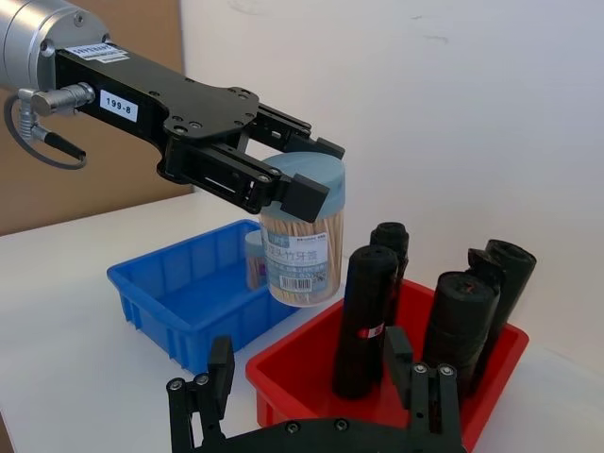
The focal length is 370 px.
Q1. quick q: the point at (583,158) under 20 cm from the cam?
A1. Nope

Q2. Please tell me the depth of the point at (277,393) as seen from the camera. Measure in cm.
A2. 30.4

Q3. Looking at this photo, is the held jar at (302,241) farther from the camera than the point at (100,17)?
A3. Nope

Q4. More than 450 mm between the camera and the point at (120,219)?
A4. Yep

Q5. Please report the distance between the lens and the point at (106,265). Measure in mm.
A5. 589

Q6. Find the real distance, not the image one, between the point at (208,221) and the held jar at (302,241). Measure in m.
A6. 0.603

